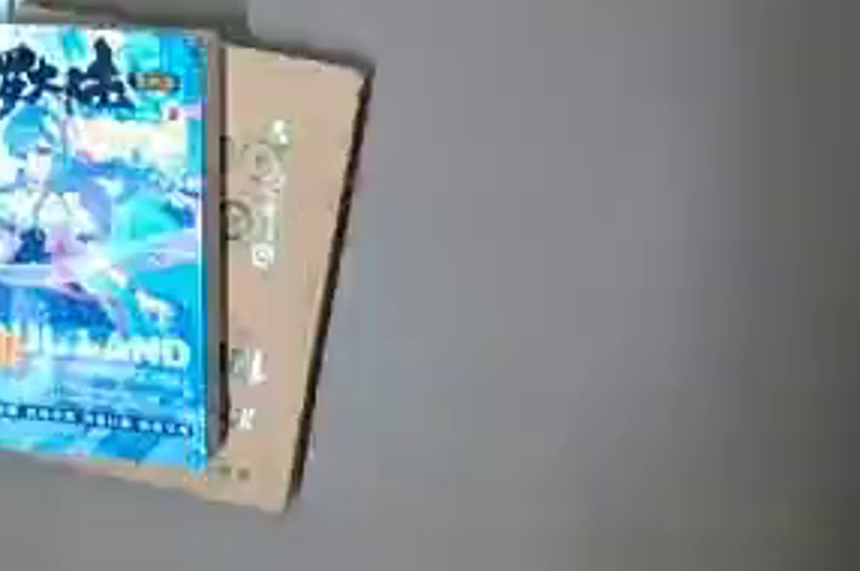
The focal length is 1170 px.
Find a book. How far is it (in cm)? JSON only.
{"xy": [67, 136], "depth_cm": 54.3}
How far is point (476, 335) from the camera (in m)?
0.589
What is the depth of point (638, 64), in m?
0.546
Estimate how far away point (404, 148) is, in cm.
56.8
